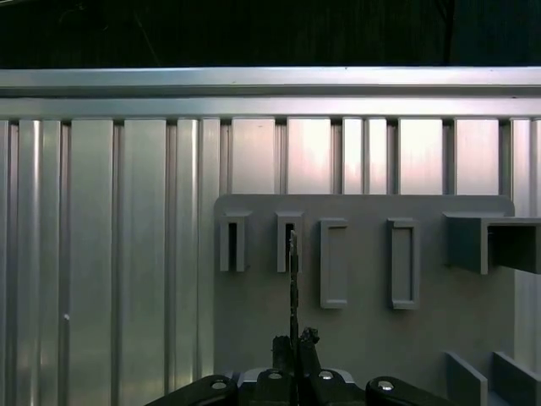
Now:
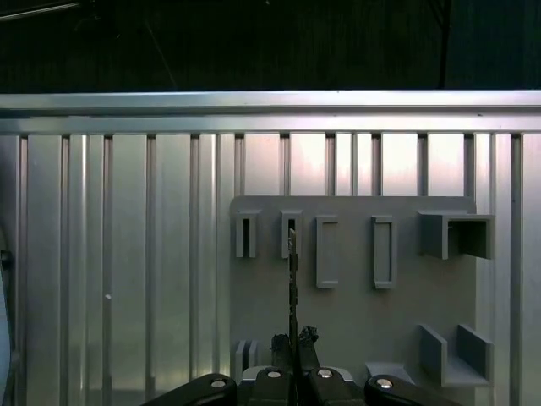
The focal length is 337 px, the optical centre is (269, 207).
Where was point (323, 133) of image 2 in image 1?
[328, 118]
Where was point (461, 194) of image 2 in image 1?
[496, 192]
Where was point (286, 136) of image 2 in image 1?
[283, 122]
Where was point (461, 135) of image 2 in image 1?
[495, 121]
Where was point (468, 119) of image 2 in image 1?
[503, 102]
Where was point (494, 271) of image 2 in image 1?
[535, 289]
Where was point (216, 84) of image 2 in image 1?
hidden
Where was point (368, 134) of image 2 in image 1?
[383, 120]
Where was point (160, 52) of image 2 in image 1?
[149, 46]
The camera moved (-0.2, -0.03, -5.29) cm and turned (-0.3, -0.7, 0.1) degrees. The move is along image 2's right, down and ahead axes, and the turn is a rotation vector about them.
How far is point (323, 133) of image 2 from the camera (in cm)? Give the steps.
Same point in image 1: (328, 118)
Lens distortion: small
Corrected for the turn = (328, 118) rotated by (0.3, 0.7, -0.1) degrees = (332, 116)
Disparity in y = 116 - 133 = -17 px
Pixels from centre = 116 - 207 = -91 px
Depth = (focal length × move down - pixels from centre × move ahead) / disparity = (337 × (-0.03) - (-91) × (-5.29)) / (-17) = (-10.11 - 481.39) / (-17) = -491.5 / (-17) = 28.9 cm
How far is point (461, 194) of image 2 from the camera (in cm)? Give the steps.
Same point in image 1: (496, 192)
Lens distortion: small
Corrected for the turn = (496, 192) rotated by (0.3, 0.7, -0.1) degrees = (502, 190)
Disparity in x = 502 - 461 = 41 px
Pixels from centre = 502 - 269 = 233 px
Depth = (focal length × move right - pixels from centre × move ahead) / disparity = (337 × (-0.2) - 233 × (-5.29)) / 41 = (-67.4 - (-1232.57)) / 41 = 1165.17 / 41 = 28.4 cm
